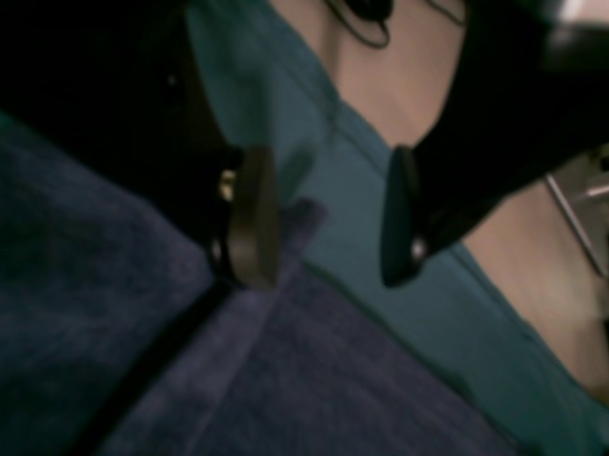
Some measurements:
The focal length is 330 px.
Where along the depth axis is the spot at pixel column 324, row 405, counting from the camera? 5.8 inches
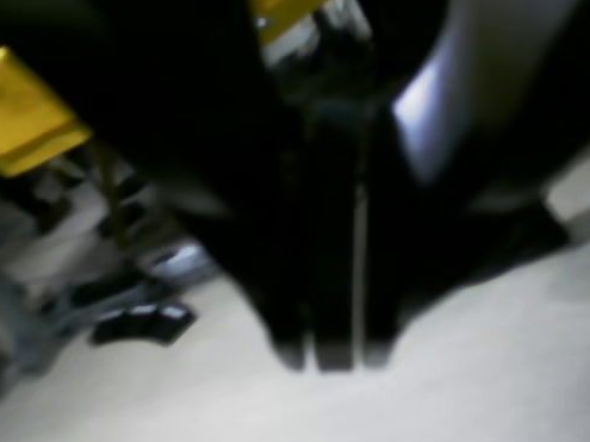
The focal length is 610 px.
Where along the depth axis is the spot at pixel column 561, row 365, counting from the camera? 38.6 inches
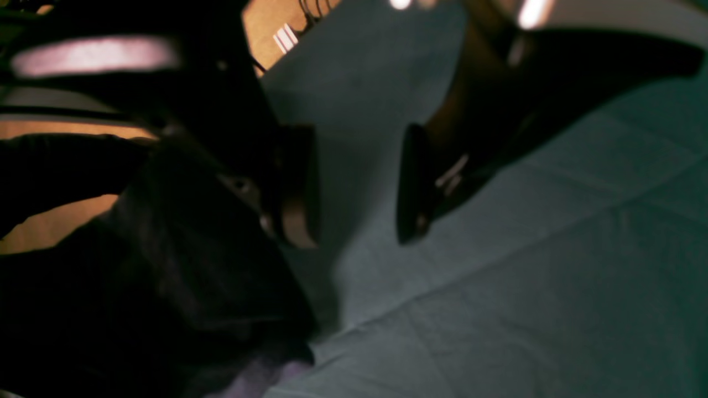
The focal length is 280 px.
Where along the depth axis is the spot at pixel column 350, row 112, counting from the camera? 7.3 inches
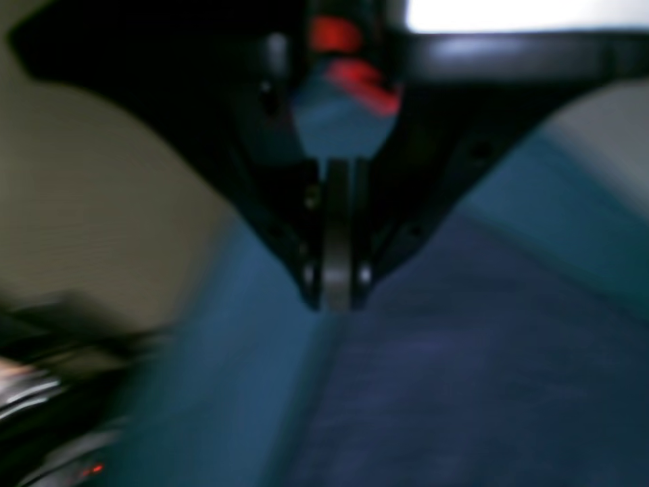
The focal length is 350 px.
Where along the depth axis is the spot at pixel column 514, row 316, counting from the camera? 10.7 inches
